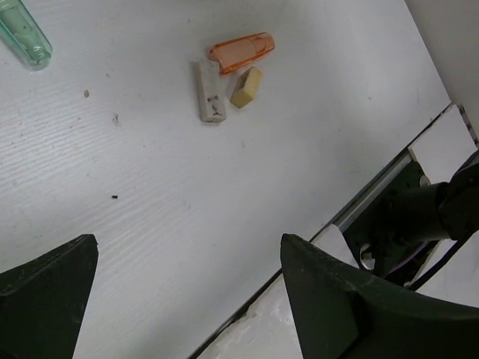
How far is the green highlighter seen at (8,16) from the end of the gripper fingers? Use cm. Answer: 20 cm.
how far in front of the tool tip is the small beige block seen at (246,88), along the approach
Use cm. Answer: 19 cm.
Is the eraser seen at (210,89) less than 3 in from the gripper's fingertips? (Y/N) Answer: N.
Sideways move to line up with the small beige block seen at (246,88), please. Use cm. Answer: Right by 5 cm.
